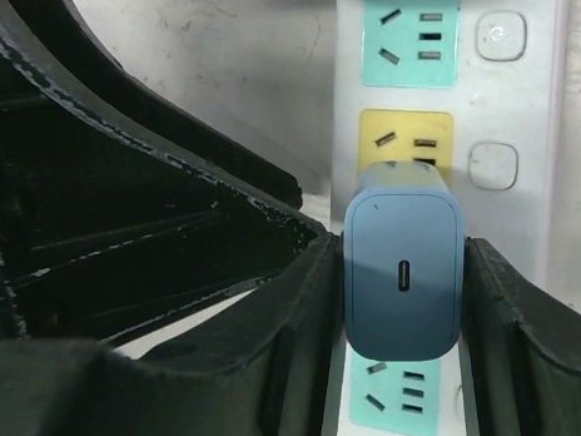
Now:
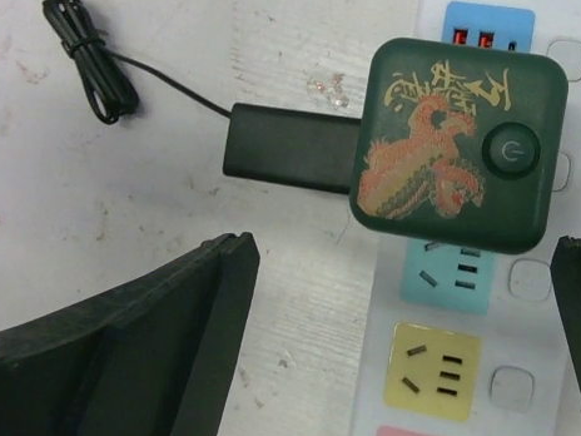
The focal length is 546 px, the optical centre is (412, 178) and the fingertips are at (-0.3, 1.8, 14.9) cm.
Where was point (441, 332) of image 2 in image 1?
[409, 113]
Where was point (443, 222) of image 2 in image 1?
out of view
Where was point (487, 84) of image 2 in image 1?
out of view
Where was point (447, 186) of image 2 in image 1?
out of view
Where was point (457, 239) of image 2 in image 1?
out of view
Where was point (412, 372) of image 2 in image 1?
[384, 160]
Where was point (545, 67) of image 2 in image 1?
out of view
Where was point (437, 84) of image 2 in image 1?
out of view
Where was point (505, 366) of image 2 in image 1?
[482, 141]
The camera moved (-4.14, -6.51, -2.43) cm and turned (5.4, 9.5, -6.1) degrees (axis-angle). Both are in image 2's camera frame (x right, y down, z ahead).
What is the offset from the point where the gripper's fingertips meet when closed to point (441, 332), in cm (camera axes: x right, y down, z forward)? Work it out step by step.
In image 1: (409, 113)
Lens distortion: small
Corrected for the turn = (409, 113) rotated by (-5.4, -9.5, 6.1) degrees = (322, 159)
Disparity in y = 159 - 332 = -173 px
Pixels from centre = 159 - 178 = -19 px
Depth = (focal length * move down - pixels from centre * move ahead) / disparity = (546 * (-6.51) - (-19) * (-2.43)) / (-173) = (-3554.46 - 46.17) / (-173) = -3600.63 / (-173) = 20.8 cm
Right of the camera = (x - centre x) * depth / focal length = (441 - 412) * 20.8 / 546 = 1.1 cm
Down from the camera = (y - centre y) * depth / focal length = (332 - 178) * 20.8 / 546 = 5.9 cm
From the fingertips = (right, down, depth) - fingertips = (1.1, 5.9, 20.8) - (-0.3, 1.8, 14.9) = (1.4, 4.1, 5.9) cm
Would closing now pinch that exact spot? no
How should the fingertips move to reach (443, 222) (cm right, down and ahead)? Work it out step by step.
In image 1: out of view, so can't triangulate
Depth by eye ≈ 15.0 cm
Right of the camera = (x - centre x) * depth / focal length = (443 - 412) * 15.0 / 546 = 0.9 cm
Down from the camera = (y - centre y) * depth / focal length = (222 - 178) * 15.0 / 546 = 1.2 cm
From the fingertips = (right, down, depth) - fingertips = (0.9, 1.2, 15.0) - (-0.3, 1.8, 14.9) = (1.2, -0.6, 0.1) cm
Would closing now pinch that exact spot? maybe
